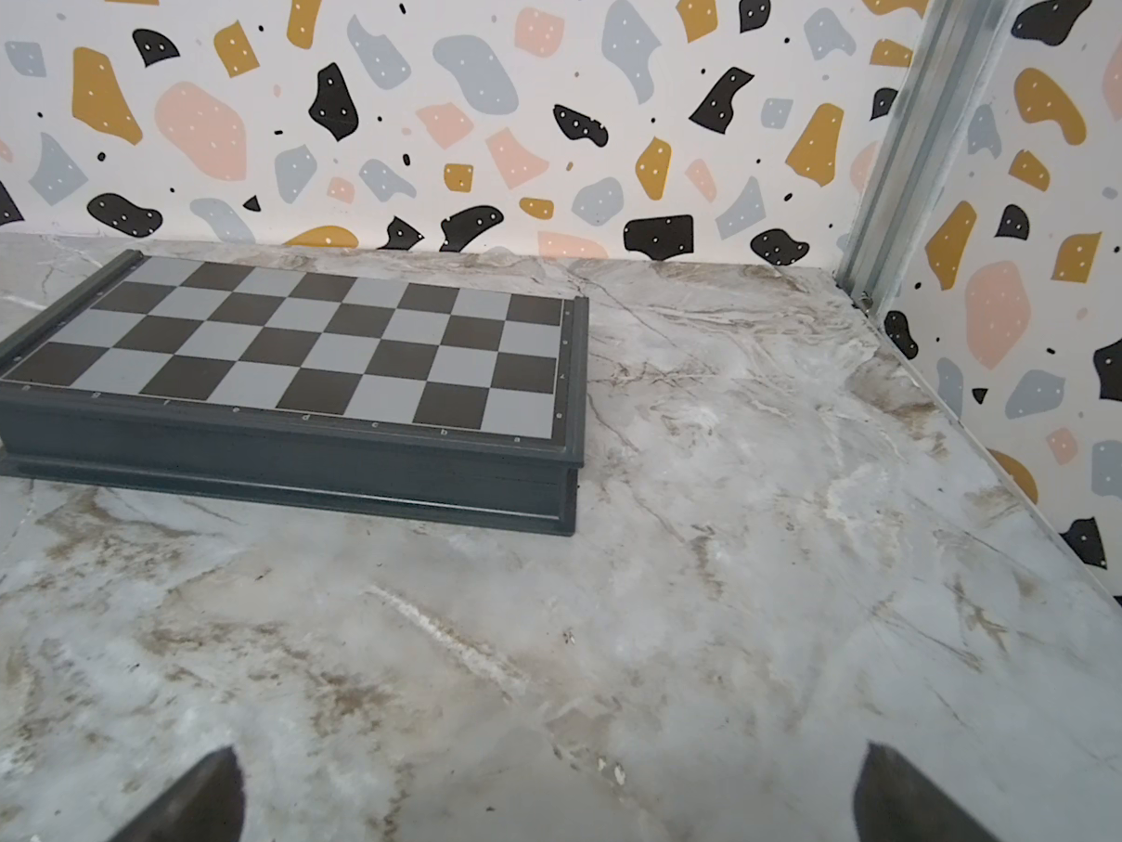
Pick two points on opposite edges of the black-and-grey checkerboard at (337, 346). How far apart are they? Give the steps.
Real span ~ 22.5 cm
Opposite edges: (67, 319), (565, 370)
Span in pixels = sqrt((565 - 67)**2 + (370 - 319)**2) = 501 px
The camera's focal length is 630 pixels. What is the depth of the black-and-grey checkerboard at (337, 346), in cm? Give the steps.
Depth = focal length * real span / span in pixels = 630 * 22.5 / 501 = 28.3 cm
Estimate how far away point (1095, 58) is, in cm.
33.7
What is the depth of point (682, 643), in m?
0.224
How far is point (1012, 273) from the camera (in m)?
0.381
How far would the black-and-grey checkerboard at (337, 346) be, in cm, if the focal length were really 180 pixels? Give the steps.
Depth = focal length * real span / span in pixels = 180 * 22.5 / 501 = 8.1 cm
